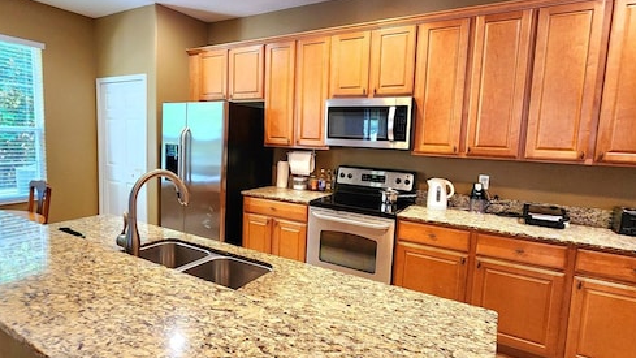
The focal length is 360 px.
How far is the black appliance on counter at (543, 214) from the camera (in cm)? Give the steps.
Edges: (522, 212), (569, 219)
True size ≈ 31.7 cm
Size in the image = √((569 − 522)² + (219 − 212)²) = 48 px
Depth = focal length × true size ÷ size in the image = 360 × 31.7 ÷ 48 = 237.8 cm
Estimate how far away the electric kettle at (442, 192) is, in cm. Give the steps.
Edges: (440, 178), (440, 210)
True size ≈ 25.9 cm
Size in the image = 210 − 178 = 32 px
Depth = focal length × true size ÷ size in the image = 360 × 25.9 ÷ 32 = 291.4 cm
